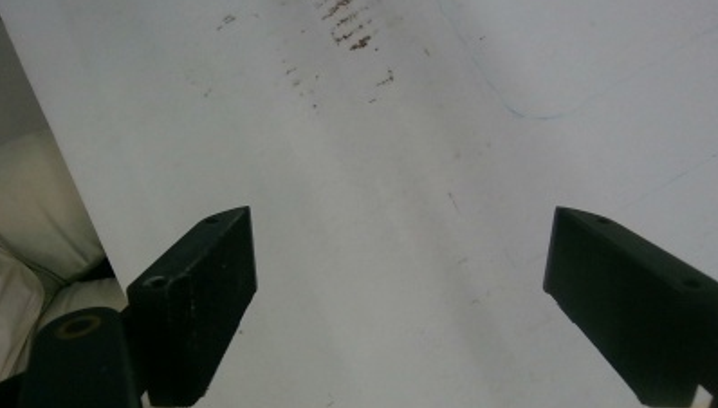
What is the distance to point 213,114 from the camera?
11.38 inches

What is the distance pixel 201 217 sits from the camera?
0.923 ft

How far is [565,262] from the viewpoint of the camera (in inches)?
3.71

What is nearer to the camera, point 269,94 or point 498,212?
point 498,212

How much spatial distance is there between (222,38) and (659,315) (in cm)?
31.0

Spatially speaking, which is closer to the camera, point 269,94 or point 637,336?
point 637,336

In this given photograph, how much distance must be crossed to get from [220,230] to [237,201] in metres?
0.201

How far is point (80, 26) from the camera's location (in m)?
0.310

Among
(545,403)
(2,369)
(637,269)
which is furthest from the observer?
(2,369)

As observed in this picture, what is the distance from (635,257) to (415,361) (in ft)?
0.671

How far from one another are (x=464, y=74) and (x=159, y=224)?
24.2cm

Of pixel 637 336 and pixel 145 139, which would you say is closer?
pixel 637 336

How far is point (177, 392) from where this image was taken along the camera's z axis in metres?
0.072

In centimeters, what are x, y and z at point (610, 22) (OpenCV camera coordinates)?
(17.2, -12.4, 26.5)

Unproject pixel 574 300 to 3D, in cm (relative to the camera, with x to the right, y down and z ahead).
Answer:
(5.1, 2.3, 9.1)

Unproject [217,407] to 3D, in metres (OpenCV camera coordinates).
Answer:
(-0.097, 0.139, 0.266)

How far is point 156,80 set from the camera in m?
0.297

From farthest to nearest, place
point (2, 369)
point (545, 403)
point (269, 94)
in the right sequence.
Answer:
point (2, 369)
point (269, 94)
point (545, 403)

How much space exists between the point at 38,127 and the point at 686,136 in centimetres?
64.1

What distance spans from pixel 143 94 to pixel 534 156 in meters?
0.287

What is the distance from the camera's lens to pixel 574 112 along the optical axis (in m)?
0.261

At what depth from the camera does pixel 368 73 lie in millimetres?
279

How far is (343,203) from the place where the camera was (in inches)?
10.68
